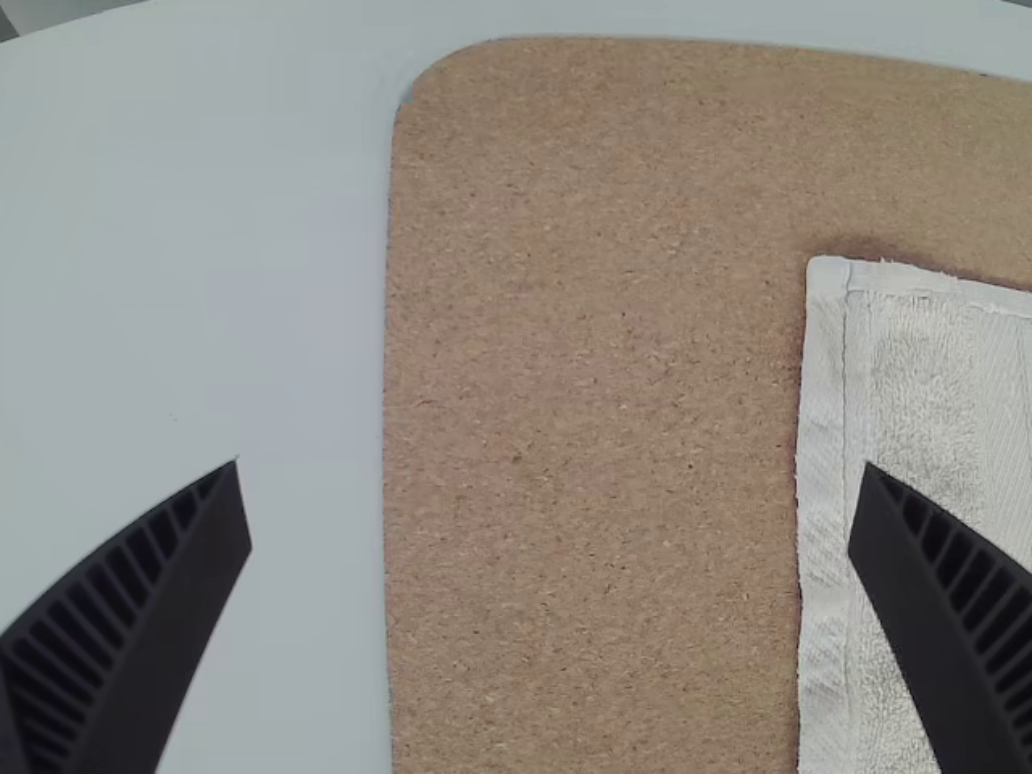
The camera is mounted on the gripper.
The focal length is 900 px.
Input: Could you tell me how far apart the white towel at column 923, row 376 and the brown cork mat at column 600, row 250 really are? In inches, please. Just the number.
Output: 4.1
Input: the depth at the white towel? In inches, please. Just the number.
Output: 9.8
